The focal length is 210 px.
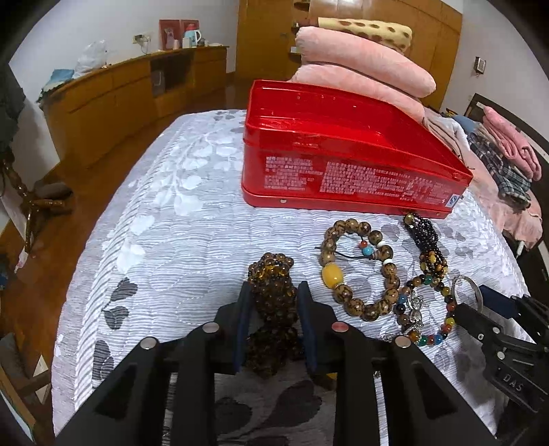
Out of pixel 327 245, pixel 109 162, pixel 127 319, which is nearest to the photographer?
pixel 127 319

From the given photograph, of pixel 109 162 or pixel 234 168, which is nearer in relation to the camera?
pixel 234 168

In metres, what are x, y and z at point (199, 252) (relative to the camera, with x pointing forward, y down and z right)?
(0.140, 0.013, -0.052)

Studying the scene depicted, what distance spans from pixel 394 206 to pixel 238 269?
0.151m

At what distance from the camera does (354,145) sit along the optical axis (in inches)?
5.13

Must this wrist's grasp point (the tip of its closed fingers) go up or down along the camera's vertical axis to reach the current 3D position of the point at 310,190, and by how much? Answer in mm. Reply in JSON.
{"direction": "up", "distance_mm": 68}

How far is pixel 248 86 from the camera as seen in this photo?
2392mm

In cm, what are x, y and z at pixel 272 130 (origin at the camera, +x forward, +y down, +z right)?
(12.3, -6.6, -0.1)

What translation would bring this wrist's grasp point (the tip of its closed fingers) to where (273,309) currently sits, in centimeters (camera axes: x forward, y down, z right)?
(-2.2, 0.6, 0.0)

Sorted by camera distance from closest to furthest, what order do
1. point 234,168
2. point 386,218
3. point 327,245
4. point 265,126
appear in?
1. point 327,245
2. point 386,218
3. point 234,168
4. point 265,126

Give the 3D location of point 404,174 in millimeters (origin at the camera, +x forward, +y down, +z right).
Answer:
(149, -50, 109)

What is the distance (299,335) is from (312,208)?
0.108m

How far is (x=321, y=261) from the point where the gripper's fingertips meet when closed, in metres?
0.038

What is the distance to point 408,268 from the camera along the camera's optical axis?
148mm

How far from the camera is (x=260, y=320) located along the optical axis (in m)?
0.110

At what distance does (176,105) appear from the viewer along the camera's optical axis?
149.5cm

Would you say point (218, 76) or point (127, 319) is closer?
point (127, 319)

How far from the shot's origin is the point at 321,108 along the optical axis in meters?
0.304

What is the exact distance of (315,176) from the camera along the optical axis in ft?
0.498

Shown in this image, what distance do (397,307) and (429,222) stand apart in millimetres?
112

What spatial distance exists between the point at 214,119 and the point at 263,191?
0.737 ft

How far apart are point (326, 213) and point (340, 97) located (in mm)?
247

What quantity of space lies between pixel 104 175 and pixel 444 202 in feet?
4.864

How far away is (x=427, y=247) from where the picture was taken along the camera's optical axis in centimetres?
15.3

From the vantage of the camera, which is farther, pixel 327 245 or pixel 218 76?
pixel 218 76

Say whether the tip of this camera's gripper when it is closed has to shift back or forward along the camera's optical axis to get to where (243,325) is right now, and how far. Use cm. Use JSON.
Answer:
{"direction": "back", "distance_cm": 5.0}

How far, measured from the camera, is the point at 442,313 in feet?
0.399
